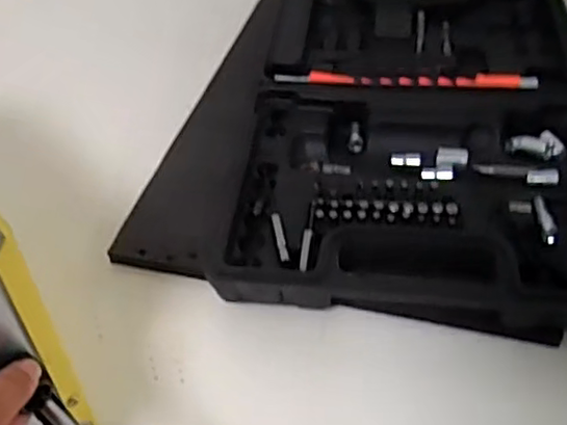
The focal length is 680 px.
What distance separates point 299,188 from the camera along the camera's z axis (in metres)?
0.40

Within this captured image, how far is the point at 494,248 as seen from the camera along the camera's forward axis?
1.078 ft

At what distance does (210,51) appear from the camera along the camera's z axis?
538 millimetres

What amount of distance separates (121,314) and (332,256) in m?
0.12

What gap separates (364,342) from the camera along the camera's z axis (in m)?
0.35

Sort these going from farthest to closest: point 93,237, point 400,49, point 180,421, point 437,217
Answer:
point 400,49 > point 93,237 > point 437,217 > point 180,421

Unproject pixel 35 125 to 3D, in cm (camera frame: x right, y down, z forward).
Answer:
(-16.6, -5.8, 46.1)

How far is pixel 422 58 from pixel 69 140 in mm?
255

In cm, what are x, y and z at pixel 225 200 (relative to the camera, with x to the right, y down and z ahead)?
(-3.2, -0.7, 37.7)

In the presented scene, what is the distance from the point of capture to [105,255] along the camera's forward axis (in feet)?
1.28

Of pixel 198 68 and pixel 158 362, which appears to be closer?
pixel 158 362

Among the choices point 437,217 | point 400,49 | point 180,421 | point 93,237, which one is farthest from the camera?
point 400,49

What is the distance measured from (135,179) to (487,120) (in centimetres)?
22.1

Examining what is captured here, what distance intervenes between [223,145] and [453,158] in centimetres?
14.1

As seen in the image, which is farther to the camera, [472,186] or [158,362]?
[472,186]

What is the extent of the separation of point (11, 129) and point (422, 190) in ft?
0.90

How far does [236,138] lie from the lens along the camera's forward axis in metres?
0.42

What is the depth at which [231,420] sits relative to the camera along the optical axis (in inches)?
12.61

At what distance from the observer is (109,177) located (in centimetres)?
43.2

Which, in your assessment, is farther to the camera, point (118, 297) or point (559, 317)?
point (118, 297)

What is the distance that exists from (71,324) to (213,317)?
0.08 m

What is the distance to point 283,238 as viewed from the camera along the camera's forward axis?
1.168ft

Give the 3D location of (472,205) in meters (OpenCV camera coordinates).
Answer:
(0.107, -0.004, 0.387)
